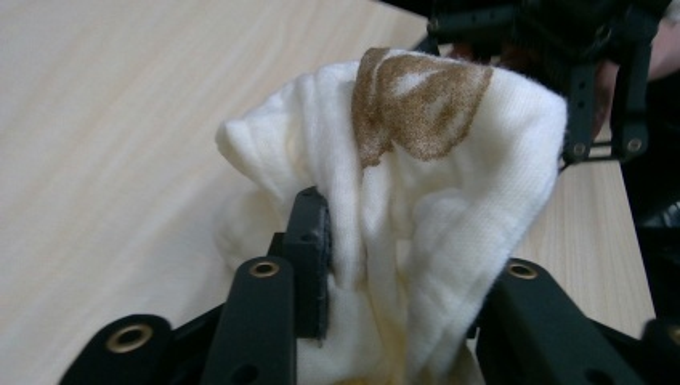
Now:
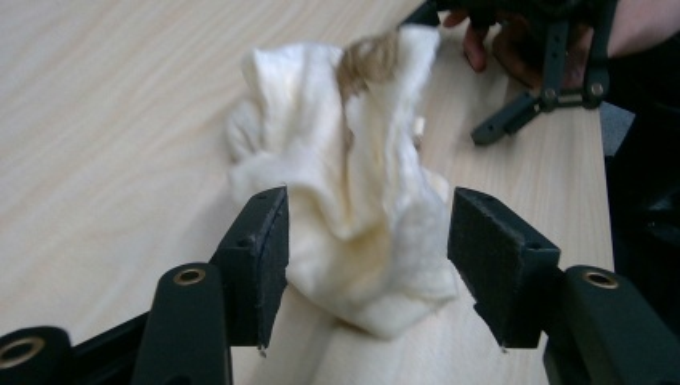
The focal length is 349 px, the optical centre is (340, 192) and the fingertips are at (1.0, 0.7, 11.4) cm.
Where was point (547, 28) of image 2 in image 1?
[570, 72]
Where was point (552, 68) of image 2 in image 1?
[579, 119]
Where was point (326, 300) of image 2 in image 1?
out of view
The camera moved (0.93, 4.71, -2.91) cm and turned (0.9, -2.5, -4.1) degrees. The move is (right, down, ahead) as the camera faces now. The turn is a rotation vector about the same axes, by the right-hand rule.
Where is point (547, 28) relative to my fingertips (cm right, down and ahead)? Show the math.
Match in image 1: (570, 72)
Lens distortion: small
With the camera's turn undone = (570, 72) rotated by (-0.9, 2.5, 4.1) degrees = (599, 92)
Shift in y = 92 - 28 = 64 px
Pixels from centre = 92 - 192 = -100 px
Depth = (focal length * move down - pixels from centre * move ahead) / shift = (349 * 4.71 - (-100) * (-2.91)) / 64 = (1643.79 - 291) / 64 = 1352.79 / 64 = 21.1 cm
Right of the camera ~ 12.7 cm
Down from the camera ~ -10.1 cm
Offset = (right, down, depth) - fingertips = (12.7, -10.1, 21.1) - (1.0, 0.7, 11.4) = (11.7, -10.8, 9.7) cm
Would the fingertips close on that exact spot? no
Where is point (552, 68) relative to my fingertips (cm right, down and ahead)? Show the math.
Match in image 1: (579, 119)
Lens distortion: small
With the camera's turn undone = (579, 119) rotated by (-0.9, 2.5, 4.1) degrees = (606, 141)
Shift in y = 141 - 68 = 73 px
Pixels from centre = 141 - 192 = -51 px
Depth = (focal length * move down - pixels from centre * move ahead) / shift = (349 * 4.71 - (-51) * (-2.91)) / 73 = (1643.79 - 148.41) / 73 = 1495.38 / 73 = 20.5 cm
Right of the camera ~ 12.6 cm
Down from the camera ~ -7.4 cm
Offset = (right, down, depth) - fingertips = (12.6, -7.4, 20.5) - (1.0, 0.7, 11.4) = (11.6, -8.1, 9.1) cm
Would the fingertips close on that exact spot? no
